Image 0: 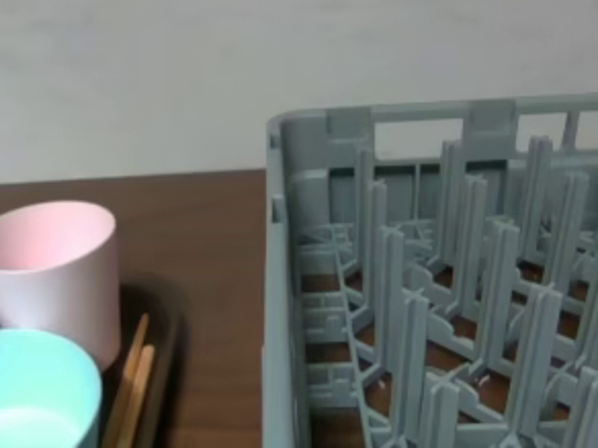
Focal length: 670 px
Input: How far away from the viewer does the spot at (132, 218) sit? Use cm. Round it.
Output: Looking through the camera, the spot at (132, 218) is about 55 cm away.
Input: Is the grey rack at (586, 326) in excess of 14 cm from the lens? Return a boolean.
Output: true
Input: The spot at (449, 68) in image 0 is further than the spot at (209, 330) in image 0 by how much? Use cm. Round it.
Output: The offset in depth of the spot at (449, 68) in image 0 relative to the spot at (209, 330) in image 0 is 19 cm.
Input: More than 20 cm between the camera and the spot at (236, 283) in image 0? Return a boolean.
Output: true
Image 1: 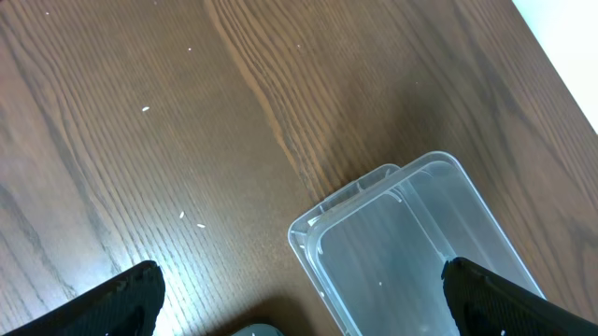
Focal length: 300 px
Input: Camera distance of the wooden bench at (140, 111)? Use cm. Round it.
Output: Seen from the camera, the wooden bench at (140, 111) lies at a depth of 31 cm.
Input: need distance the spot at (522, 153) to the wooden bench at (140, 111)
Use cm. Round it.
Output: Measured point to point, the spot at (522, 153) and the wooden bench at (140, 111) are 44 cm apart.
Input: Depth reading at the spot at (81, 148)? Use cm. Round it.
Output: The spot at (81, 148) is at a depth of 30 cm.
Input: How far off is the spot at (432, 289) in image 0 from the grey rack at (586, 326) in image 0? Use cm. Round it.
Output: Between the grey rack at (586, 326) in image 0 and the spot at (432, 289) in image 0, the distance is 11 cm.
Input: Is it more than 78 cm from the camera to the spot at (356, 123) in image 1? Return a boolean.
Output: false
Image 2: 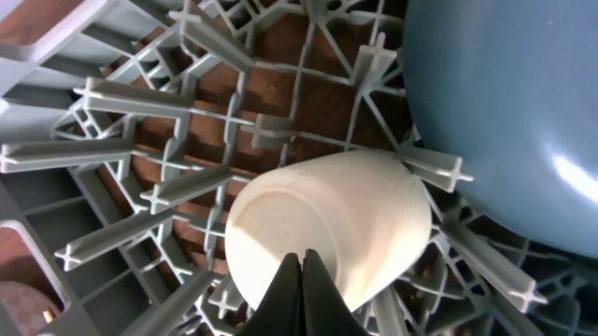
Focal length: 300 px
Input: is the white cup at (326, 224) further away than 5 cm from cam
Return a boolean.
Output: true
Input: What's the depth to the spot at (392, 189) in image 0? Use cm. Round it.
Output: The estimated depth of the spot at (392, 189) in image 0 from the camera is 48 cm.
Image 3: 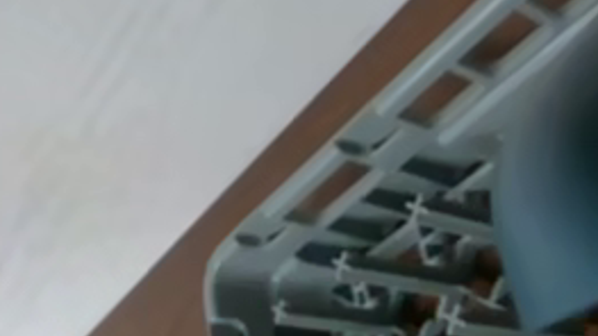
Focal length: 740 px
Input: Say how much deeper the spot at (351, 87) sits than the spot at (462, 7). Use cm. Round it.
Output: Relative to the spot at (462, 7), the spot at (351, 87) is further back by 7 cm.
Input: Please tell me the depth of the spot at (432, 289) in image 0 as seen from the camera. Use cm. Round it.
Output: From the look of it, the spot at (432, 289) in image 0 is 43 cm from the camera.
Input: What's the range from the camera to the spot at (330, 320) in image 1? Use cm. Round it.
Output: Looking through the camera, the spot at (330, 320) in image 1 is about 30 cm away.
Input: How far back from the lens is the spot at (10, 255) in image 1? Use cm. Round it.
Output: The distance from the camera to the spot at (10, 255) in image 1 is 27 cm.
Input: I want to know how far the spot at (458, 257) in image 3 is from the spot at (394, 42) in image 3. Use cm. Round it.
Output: The 3D distance between the spot at (458, 257) in image 3 and the spot at (394, 42) in image 3 comes to 17 cm.
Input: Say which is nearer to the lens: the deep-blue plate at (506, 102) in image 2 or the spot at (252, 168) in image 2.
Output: Weighing the deep-blue plate at (506, 102) in image 2 against the spot at (252, 168) in image 2 for camera distance, the nearer is the deep-blue plate at (506, 102) in image 2.
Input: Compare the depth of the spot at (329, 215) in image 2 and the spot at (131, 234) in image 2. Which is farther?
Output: Comparing the spot at (131, 234) in image 2 and the spot at (329, 215) in image 2, the more distant object is the spot at (131, 234) in image 2.
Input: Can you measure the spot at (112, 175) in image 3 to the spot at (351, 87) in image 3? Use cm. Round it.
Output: The distance from the spot at (112, 175) in image 3 to the spot at (351, 87) in image 3 is 21 cm.
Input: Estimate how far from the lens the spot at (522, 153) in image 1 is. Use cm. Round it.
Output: In camera coordinates, the spot at (522, 153) in image 1 has a depth of 36 cm.
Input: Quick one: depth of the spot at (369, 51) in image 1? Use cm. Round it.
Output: Along the camera's viewing axis, the spot at (369, 51) in image 1 is 35 cm out.
